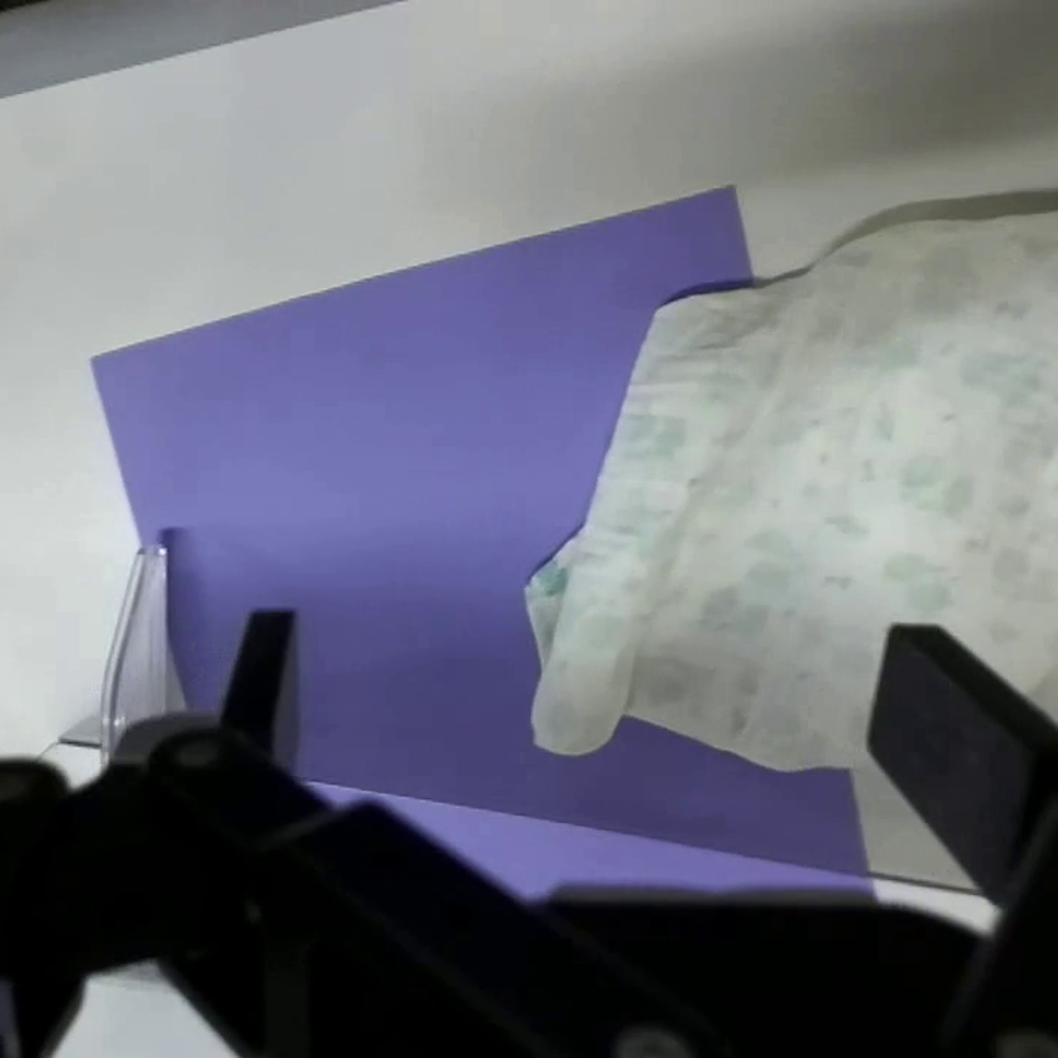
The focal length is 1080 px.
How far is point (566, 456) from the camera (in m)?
0.415
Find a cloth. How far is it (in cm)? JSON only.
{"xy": [930, 423], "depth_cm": 36.0}
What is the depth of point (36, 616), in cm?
47.2
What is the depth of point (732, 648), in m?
0.406
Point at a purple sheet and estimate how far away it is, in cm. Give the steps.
Location: (362, 431)
Edge pixels: (411, 269), (540, 817)
Span in the image = sqrt((540 - 411)^2 + (817 - 269)^2) = 563 px
Real span: about 22.6 cm
Distance from the camera = focal length * real span / span in the image = 1080 * 22.6 / 563 = 43.4 cm
